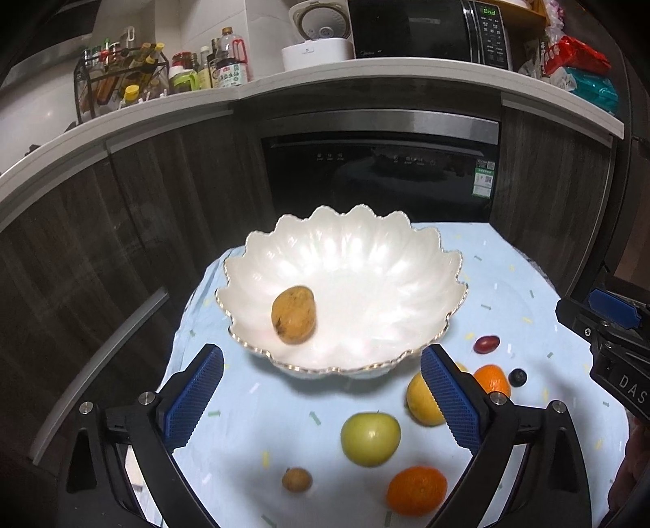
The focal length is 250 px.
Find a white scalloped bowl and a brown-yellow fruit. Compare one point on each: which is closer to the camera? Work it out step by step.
White scalloped bowl: pixel (382, 279), depth ≈ 33.7 cm
Brown-yellow fruit: pixel (294, 307), depth ≈ 25.9 cm
Compare the depths: 25.9 < 33.7
Closer: brown-yellow fruit
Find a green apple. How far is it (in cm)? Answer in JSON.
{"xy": [371, 437], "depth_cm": 14.9}
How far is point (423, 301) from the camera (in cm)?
27.9
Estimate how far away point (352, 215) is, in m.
0.375
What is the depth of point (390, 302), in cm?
30.0
